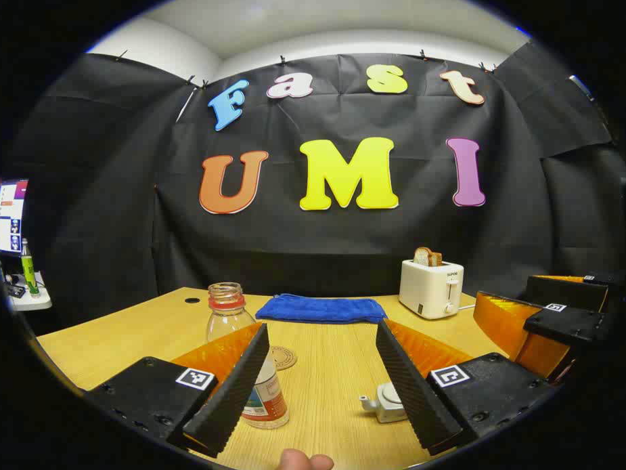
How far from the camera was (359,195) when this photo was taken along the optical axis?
2.269 feet

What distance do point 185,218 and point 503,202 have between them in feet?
4.13

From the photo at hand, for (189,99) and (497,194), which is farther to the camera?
(189,99)

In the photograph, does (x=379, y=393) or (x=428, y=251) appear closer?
(x=379, y=393)

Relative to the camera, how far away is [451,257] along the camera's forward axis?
659mm

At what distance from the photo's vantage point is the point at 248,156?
0.80 metres

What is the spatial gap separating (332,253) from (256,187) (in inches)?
15.66

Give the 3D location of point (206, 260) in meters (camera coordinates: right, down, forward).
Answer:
(-0.419, 0.112, 0.775)

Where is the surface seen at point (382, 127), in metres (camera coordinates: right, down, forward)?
(0.256, -0.462, 0.693)

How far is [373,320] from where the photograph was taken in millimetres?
487

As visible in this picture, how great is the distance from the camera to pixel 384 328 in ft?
0.42

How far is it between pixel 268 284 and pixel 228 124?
0.82 m

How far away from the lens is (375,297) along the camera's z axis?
0.68 meters

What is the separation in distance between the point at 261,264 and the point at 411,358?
0.69m

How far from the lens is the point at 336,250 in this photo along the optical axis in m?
0.69

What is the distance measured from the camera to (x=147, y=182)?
741mm

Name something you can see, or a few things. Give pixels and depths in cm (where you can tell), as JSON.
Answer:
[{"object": "folded blue towel", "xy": [322, 309], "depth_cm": 56.0}, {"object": "small white teapot", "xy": [382, 402]}, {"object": "white toaster", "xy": [432, 288], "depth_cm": 44.9}, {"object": "clear water bottle", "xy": [231, 311]}, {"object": "round coaster", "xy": [284, 357], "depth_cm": 33.4}]

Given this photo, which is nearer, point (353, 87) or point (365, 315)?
point (365, 315)
